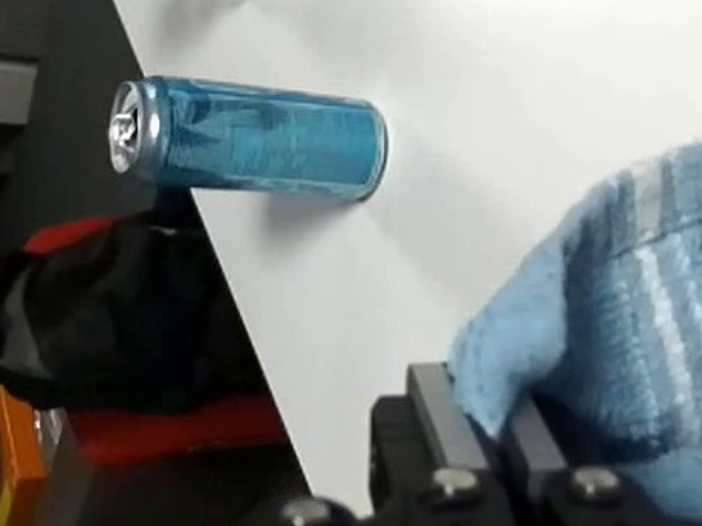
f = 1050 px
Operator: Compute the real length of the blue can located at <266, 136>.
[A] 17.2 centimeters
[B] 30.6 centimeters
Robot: A
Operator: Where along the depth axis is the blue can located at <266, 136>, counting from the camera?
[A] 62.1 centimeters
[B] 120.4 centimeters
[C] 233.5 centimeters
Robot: A
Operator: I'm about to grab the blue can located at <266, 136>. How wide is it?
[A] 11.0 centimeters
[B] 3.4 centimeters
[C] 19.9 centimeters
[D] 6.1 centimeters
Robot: D
